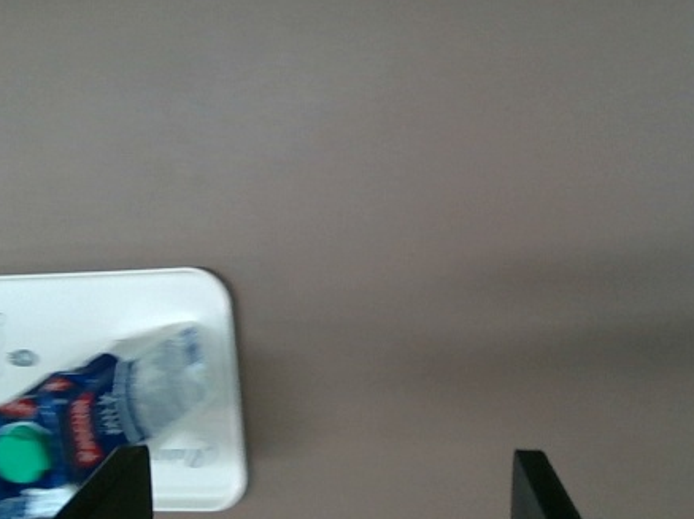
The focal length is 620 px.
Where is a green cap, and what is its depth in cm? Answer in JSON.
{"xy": [16, 454], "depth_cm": 34.8}
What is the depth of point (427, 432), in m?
0.53
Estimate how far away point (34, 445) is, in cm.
34.6
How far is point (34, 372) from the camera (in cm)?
56.2
